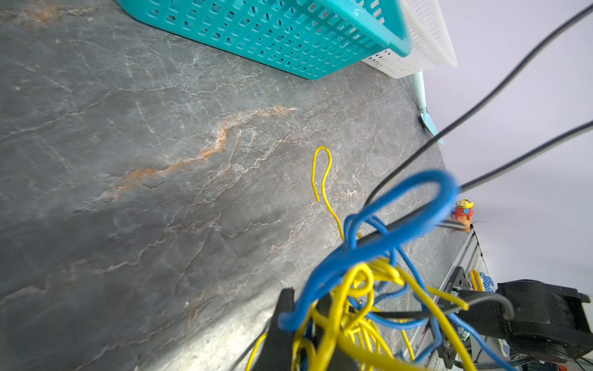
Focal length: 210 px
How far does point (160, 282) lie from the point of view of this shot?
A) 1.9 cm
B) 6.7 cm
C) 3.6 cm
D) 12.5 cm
D
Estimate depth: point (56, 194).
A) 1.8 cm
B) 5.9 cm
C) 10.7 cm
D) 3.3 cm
C
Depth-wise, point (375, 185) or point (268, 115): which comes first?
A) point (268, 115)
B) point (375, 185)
A
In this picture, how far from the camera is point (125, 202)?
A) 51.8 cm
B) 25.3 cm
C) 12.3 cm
C
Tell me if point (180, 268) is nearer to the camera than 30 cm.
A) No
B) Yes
B
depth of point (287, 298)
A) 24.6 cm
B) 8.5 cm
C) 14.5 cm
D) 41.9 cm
B
